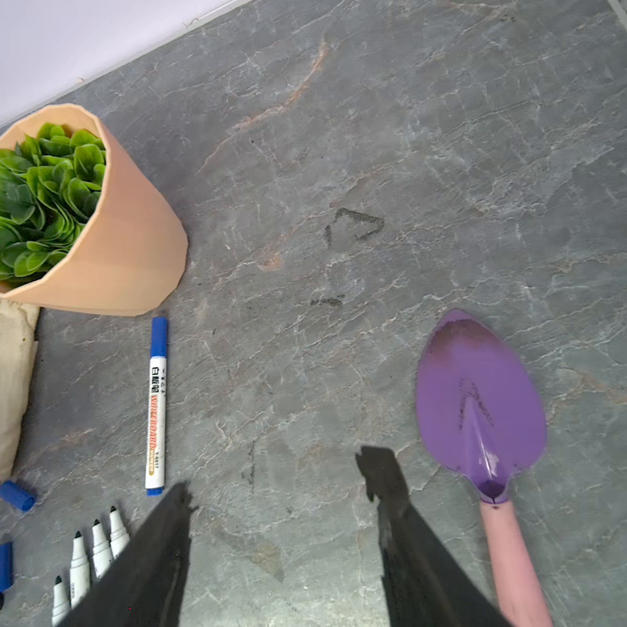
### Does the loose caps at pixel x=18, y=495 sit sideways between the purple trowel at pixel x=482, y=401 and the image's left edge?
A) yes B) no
A)

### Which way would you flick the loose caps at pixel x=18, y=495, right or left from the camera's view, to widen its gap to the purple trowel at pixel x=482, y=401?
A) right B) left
B)

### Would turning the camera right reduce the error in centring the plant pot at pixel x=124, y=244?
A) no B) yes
A)

